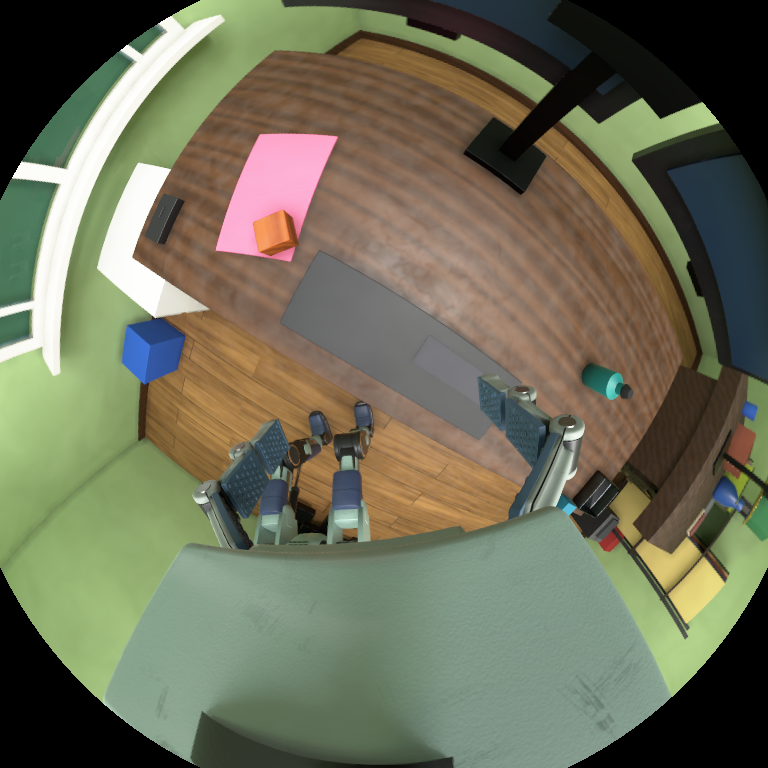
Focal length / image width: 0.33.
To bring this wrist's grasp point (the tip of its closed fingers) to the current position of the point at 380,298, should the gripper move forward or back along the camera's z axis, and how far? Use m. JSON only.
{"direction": "forward", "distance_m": 0.250}

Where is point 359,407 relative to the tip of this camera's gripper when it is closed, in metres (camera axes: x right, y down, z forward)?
(-0.117, 0.095, 1.087)

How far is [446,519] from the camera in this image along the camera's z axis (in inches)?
61.81

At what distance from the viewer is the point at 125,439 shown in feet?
3.807

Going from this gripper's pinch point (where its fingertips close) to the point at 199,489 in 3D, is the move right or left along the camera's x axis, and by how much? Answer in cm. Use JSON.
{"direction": "left", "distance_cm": 8.6}

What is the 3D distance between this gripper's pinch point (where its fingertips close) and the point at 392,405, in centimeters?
32.9

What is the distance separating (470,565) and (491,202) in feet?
1.770

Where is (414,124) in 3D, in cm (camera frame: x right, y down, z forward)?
(6.0, -51.2, 31.8)

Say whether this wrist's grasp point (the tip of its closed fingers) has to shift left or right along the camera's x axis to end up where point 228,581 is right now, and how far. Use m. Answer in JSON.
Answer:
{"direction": "left", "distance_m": 0.028}

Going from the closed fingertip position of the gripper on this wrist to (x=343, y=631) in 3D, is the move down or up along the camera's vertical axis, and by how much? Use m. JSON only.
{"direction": "down", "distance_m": 0.016}

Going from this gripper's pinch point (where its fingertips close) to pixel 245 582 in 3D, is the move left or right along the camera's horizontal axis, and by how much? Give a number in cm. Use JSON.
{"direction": "left", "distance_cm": 2.3}

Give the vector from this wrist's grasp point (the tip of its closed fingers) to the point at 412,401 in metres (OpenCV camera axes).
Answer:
(0.059, 0.013, 0.325)

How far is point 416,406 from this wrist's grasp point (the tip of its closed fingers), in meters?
0.336

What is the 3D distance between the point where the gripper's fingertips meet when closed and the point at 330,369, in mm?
324

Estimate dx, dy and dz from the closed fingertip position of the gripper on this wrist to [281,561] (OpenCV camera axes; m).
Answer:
(-0.017, 0.015, -0.129)

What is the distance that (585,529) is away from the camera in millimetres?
1358

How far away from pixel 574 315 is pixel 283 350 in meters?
0.612

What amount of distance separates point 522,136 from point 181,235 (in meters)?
0.705

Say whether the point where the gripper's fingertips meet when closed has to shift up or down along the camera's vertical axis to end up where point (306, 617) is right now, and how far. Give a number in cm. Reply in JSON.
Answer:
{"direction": "down", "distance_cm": 1.7}

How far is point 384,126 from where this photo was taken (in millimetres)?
320
